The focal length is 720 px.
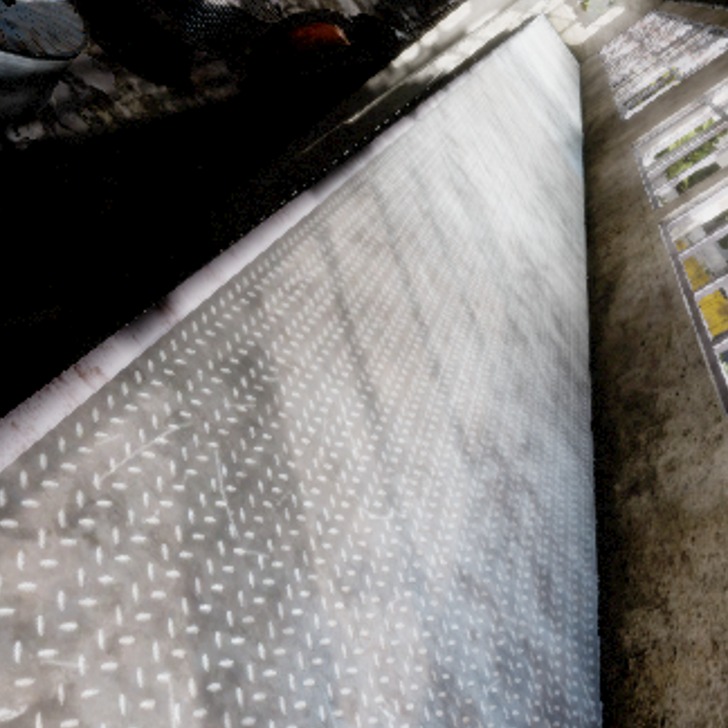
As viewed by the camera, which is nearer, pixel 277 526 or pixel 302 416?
pixel 277 526

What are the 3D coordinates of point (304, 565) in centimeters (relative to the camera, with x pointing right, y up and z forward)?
(-16, -58, 239)

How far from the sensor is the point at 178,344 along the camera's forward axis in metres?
2.42

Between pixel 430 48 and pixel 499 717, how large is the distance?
649cm

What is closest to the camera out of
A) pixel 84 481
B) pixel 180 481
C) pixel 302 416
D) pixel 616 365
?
pixel 84 481

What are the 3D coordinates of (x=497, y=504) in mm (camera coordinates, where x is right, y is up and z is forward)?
(643, -632, 3486)

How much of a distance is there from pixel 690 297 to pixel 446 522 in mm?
3577

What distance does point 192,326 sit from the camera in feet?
8.20

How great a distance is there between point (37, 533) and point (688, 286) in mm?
5298

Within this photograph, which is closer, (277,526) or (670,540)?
(277,526)

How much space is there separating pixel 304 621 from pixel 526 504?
1.73m

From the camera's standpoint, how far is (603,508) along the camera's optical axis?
14.1ft

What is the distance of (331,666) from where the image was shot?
2.29m

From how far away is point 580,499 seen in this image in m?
4.26

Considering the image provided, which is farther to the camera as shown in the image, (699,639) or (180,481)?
(699,639)

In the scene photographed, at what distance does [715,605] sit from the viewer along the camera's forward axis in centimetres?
321

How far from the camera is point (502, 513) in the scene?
3.48 m

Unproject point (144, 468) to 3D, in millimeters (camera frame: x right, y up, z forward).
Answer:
(-564, -253, 2117)

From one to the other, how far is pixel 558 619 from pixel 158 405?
213cm

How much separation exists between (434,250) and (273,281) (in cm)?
174

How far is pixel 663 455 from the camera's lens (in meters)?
4.23

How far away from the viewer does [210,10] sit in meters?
9.77

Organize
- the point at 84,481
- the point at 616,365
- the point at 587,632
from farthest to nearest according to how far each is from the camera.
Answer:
the point at 616,365
the point at 587,632
the point at 84,481
